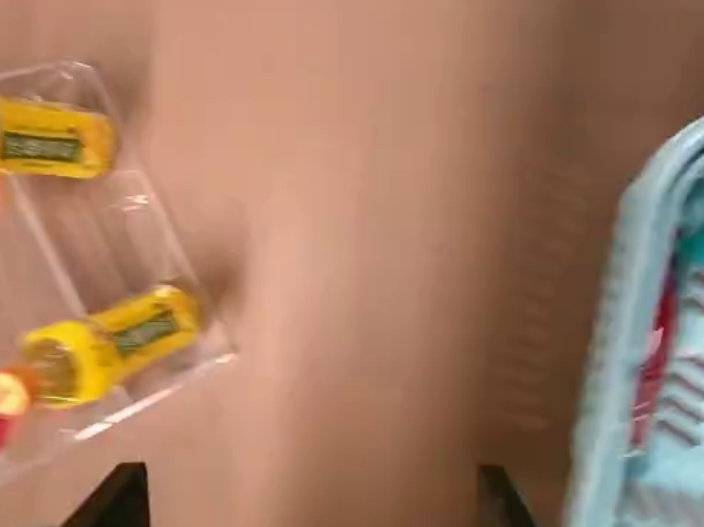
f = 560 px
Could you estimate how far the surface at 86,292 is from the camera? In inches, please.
about 22.3 inches
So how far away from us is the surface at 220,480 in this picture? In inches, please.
about 22.4 inches
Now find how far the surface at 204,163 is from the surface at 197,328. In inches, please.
about 6.1 inches
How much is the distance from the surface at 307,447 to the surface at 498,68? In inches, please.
about 15.2 inches
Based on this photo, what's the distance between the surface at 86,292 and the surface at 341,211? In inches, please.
about 11.1 inches
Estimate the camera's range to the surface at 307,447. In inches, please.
about 21.4 inches
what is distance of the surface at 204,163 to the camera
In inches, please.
about 20.5 inches
